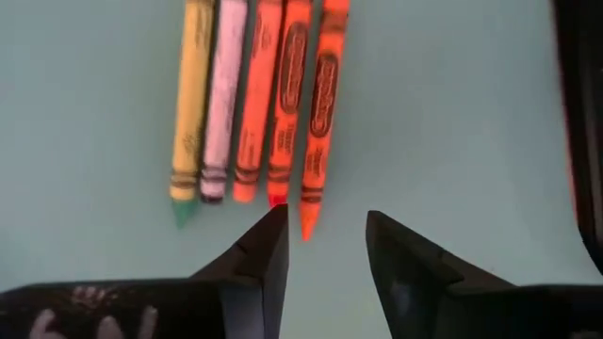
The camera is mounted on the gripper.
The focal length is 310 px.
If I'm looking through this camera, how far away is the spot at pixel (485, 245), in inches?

5.0

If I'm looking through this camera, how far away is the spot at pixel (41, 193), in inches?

4.0

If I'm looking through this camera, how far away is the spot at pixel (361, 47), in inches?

3.9

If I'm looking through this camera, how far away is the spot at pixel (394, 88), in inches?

4.1

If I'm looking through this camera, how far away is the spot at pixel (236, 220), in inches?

4.4

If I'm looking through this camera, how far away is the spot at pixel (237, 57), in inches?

3.7

